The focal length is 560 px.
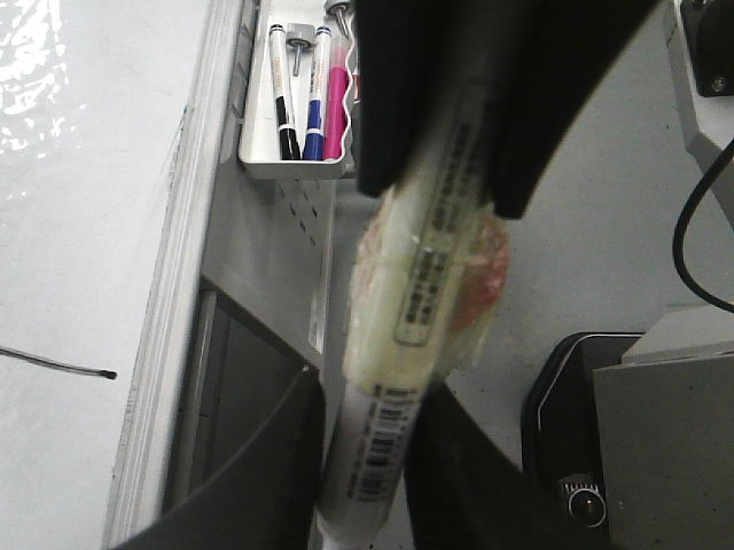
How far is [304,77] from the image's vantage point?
1.620ft

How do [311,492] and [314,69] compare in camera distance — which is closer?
[311,492]

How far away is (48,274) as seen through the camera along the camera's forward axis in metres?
0.226

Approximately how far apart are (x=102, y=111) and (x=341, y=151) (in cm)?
21.6

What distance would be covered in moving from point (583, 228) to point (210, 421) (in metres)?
0.949

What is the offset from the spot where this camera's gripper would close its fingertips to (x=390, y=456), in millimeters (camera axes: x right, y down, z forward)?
(4, 3, -15)

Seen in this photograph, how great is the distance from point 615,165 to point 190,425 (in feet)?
3.567

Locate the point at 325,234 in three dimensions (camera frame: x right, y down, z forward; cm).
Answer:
(-5.6, -2.3, 73.9)

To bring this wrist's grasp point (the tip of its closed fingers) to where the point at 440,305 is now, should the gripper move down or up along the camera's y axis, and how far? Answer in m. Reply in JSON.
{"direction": "up", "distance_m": 0.024}

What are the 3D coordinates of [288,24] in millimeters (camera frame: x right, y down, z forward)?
(-70, -200, 499)

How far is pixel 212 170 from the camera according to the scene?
0.284 m

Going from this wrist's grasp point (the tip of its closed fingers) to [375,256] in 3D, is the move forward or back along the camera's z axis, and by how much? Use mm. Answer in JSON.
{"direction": "back", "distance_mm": 20}

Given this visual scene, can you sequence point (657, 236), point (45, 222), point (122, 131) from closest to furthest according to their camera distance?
point (45, 222) → point (122, 131) → point (657, 236)

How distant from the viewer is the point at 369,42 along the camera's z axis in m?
0.075

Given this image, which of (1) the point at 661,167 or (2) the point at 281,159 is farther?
(1) the point at 661,167

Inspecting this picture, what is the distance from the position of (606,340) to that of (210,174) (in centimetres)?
81.5

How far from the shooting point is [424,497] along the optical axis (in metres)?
0.095

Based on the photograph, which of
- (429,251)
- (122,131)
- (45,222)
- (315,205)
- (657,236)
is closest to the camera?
(429,251)

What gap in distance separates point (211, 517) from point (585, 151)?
1.267 metres

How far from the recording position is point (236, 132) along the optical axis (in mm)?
444

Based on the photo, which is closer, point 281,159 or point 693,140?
point 693,140

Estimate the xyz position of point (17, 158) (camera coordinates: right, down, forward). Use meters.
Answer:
(-0.140, -0.037, 0.228)

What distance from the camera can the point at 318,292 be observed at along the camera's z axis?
68.3 centimetres

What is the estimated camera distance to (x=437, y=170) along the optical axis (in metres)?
0.085

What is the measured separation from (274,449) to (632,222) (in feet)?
3.910

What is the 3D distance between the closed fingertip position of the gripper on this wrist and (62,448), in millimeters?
156

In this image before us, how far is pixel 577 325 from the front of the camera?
107.1cm
